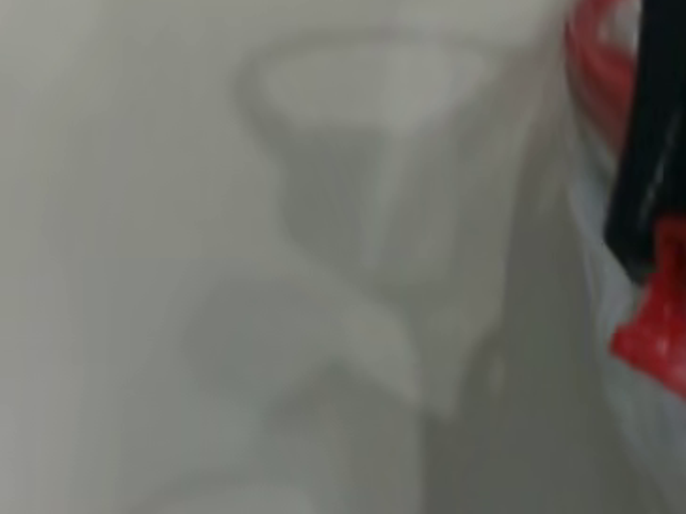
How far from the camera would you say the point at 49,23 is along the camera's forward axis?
0.298m

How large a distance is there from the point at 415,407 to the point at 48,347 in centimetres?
7.8

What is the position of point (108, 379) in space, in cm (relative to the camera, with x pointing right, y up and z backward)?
(-4.9, -2.6, -24.0)

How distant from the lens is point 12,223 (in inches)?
10.26

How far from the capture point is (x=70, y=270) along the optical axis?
0.255 meters

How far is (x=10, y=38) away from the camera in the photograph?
0.294 metres

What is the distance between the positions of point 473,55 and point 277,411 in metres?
0.113

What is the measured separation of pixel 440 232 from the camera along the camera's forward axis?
26.6 cm

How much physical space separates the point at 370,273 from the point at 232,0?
92 millimetres

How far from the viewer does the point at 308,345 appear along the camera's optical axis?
24.7 cm

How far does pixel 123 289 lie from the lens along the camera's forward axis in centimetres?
25.2

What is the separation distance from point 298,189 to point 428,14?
0.219ft

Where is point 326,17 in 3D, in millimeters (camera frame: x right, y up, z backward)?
(-4, 61, -304)

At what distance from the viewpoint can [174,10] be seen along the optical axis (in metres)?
0.303

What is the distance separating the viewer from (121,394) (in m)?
0.238

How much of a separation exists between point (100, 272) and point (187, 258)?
0.062 feet

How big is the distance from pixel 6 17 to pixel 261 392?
0.125 m

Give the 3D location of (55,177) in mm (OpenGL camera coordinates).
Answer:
(-66, 18, -269)
